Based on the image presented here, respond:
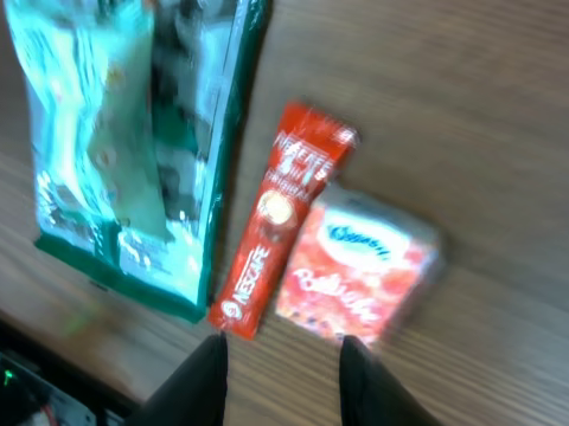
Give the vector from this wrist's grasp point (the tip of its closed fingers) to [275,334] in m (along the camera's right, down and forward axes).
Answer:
(-0.005, 0.044, 0.155)

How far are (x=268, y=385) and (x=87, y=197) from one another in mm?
180

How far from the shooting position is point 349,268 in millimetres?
176

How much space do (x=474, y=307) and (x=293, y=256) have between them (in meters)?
0.09

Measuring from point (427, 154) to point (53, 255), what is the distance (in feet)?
0.86

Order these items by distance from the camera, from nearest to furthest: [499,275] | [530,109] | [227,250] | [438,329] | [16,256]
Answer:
[530,109] < [499,275] < [438,329] < [227,250] < [16,256]

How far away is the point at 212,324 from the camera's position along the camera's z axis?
272 millimetres

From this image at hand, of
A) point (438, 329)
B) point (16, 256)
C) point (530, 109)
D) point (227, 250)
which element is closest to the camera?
point (530, 109)

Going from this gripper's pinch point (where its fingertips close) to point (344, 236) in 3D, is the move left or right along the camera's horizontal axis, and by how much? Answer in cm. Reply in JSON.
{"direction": "right", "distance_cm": 2.7}

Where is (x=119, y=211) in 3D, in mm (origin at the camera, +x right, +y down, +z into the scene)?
(-82, -1, 191)

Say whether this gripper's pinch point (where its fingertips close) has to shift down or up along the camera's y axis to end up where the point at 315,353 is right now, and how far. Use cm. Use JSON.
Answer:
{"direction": "down", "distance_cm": 5.4}

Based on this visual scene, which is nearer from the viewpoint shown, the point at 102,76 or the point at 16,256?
the point at 102,76

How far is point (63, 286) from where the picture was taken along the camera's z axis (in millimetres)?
331

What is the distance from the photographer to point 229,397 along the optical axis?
0.30 meters

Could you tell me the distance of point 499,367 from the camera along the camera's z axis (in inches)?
7.70

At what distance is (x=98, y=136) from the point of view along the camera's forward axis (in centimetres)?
17.4

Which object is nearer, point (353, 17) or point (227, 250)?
point (353, 17)

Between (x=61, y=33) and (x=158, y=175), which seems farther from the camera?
(x=158, y=175)

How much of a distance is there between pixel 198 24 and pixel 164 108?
4.6 centimetres

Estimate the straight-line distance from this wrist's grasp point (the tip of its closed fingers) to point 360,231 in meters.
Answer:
0.08

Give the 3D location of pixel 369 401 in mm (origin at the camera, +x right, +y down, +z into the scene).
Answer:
(14, 32, 65)

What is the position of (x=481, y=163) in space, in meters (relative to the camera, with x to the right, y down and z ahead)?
(0.082, -0.020, 0.158)

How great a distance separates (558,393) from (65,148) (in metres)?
0.27

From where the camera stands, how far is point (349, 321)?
187 millimetres

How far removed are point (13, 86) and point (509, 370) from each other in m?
0.34

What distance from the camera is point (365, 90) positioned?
0.16 m

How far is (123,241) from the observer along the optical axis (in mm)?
252
